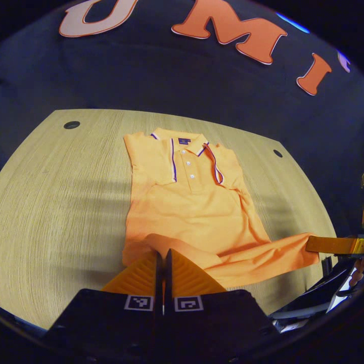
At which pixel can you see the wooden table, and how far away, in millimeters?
(53, 211), 219 millimeters

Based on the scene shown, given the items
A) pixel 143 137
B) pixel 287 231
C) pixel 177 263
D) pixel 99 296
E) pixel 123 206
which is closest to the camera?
pixel 99 296

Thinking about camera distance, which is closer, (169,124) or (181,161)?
(181,161)

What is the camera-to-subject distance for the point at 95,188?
287 millimetres

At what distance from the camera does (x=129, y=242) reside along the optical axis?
0.233m

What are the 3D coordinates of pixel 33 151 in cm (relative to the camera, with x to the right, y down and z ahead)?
(-39.9, -10.0, 29.2)

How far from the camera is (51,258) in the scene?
6.46 inches

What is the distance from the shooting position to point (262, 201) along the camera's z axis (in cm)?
39.9

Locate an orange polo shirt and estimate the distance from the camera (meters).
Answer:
(188, 207), 0.316 meters

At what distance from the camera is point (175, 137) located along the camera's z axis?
0.499 m

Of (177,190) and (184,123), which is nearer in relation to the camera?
(177,190)

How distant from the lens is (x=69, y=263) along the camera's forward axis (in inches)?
6.81

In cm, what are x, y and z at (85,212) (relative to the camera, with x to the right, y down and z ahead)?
(-17.0, 6.2, 24.4)

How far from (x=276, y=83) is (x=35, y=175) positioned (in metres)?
0.824

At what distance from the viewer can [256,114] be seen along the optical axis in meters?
0.593

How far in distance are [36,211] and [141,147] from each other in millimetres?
307

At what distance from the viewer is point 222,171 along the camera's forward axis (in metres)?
0.416

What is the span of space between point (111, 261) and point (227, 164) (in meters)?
0.389

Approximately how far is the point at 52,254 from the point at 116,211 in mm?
148
